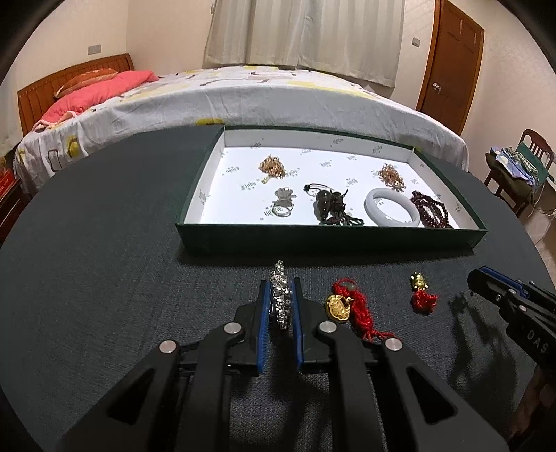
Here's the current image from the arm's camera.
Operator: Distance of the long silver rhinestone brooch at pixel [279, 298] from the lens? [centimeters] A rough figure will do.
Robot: 12 cm
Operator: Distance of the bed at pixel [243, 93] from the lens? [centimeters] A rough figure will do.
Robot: 43 cm
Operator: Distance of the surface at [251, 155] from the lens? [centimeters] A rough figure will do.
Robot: 28 cm
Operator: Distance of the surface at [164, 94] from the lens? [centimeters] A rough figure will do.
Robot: 42 cm
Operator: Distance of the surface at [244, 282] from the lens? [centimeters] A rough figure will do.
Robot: 15 cm
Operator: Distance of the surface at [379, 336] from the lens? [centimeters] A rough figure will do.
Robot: 12 cm
